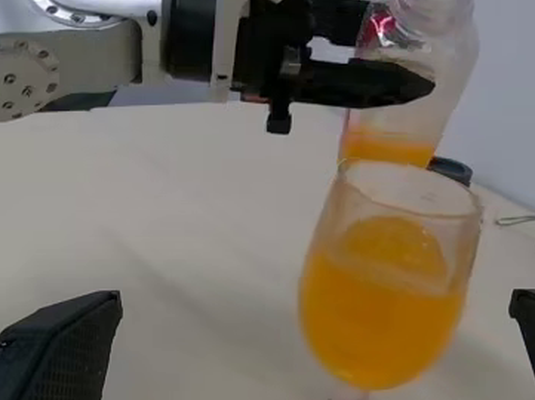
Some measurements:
is the drink at 381,298 over 30 mm wide
Answer: Yes.
How far does the camera sit from the bottle at 421,30? Reply in plain English.
Answer: In camera coordinates, the bottle at 421,30 has a depth of 282 mm.
